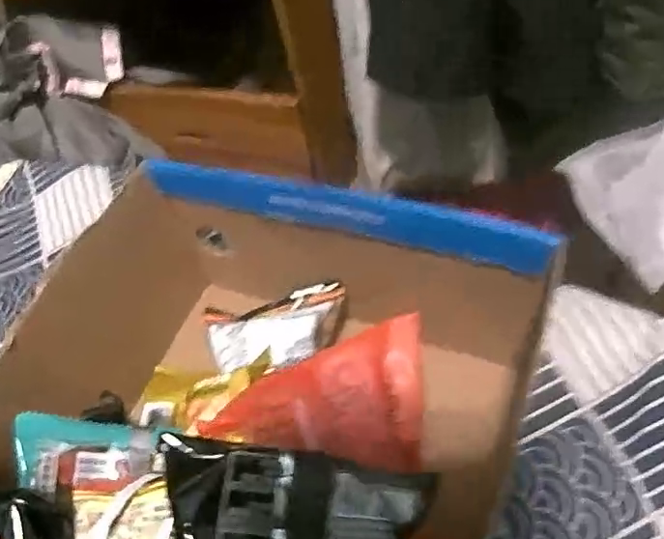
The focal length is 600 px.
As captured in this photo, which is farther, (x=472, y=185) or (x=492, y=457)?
(x=472, y=185)

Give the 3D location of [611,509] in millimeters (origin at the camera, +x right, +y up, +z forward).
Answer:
(140, -109, 251)

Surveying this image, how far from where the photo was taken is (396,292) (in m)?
0.309

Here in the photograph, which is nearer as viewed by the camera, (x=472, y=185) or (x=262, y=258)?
(x=262, y=258)

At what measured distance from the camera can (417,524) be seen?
17.4 cm

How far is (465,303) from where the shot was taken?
0.954 feet

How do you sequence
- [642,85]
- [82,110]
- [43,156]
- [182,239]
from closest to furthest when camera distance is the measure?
[182,239], [642,85], [43,156], [82,110]

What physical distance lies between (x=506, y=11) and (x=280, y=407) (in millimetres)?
414

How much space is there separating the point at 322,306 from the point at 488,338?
89 millimetres

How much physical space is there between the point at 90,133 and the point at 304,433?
30.41 inches

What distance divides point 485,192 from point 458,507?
56.0cm

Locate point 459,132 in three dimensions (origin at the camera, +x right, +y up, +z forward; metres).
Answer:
(0.160, 0.176, 0.730)

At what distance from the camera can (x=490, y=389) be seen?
0.313 metres

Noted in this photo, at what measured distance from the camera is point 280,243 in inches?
12.61

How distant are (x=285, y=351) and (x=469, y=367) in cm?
10.6

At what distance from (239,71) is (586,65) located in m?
0.549

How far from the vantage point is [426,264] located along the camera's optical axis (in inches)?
11.03

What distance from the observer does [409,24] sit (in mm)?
481

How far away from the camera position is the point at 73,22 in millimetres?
841

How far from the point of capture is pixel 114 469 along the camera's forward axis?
21.8cm

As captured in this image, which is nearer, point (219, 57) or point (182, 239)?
point (182, 239)

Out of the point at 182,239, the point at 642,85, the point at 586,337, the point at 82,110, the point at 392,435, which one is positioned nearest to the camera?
the point at 392,435

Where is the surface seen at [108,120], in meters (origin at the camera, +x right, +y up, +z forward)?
(-0.340, 0.247, 0.874)
